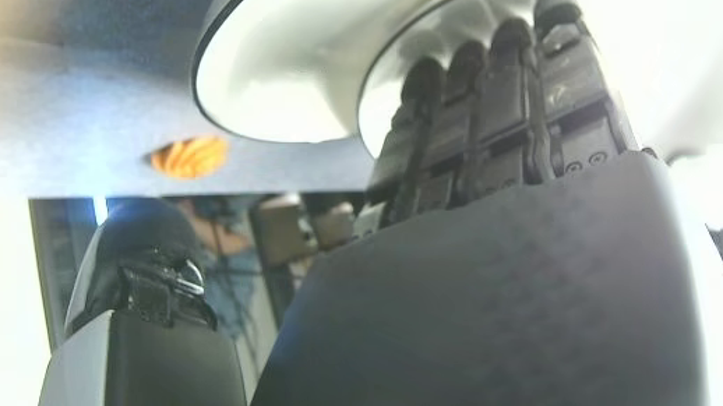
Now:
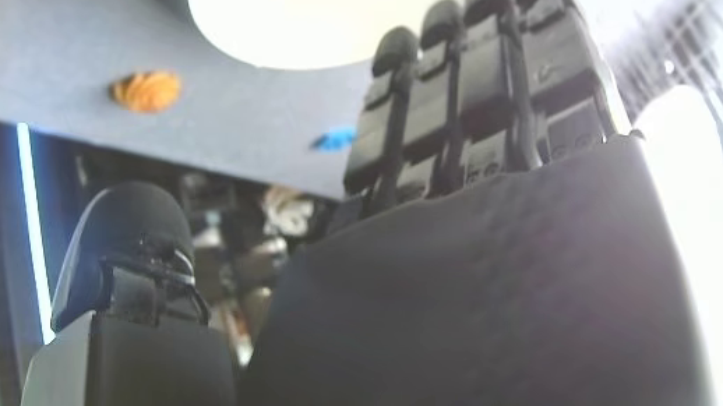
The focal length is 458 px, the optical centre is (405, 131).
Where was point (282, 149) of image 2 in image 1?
[355, 174]
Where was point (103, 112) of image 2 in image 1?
[148, 174]
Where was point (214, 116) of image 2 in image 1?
[275, 161]
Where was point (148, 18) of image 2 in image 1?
[172, 97]
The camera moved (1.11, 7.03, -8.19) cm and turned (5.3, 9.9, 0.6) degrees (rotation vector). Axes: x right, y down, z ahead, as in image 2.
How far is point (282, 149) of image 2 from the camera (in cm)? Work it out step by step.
Match in image 1: (355, 174)
Lens distortion: small
Corrected for the turn = (355, 174) rotated by (-5.3, -9.9, -0.6) degrees = (272, 221)
Parallax in y = 221 - 149 = 72 px
Pixels from centre = 221 - 131 = 90 px
Depth = (focal length × move down - pixels from centre × move ahead) / parallax = (458 × 7.03 - 90 × (-8.19)) / 72 = (3219.74 - (-737.1)) / 72 = 3956.84 / 72 = 55.0 cm
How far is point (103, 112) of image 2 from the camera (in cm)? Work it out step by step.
Match in image 1: (148, 174)
Lens distortion: small
Corrected for the turn = (148, 174) rotated by (-5.3, -9.9, -0.6) degrees = (27, 229)
Parallax in y = 229 - 112 = 117 px
Pixels from centre = 229 - 131 = 98 px
Depth = (focal length × move down - pixels from centre × move ahead) / parallax = (458 × 7.03 - 98 × (-8.19)) / 117 = (3219.74 - (-802.62)) / 117 = 4022.36 / 117 = 34.4 cm
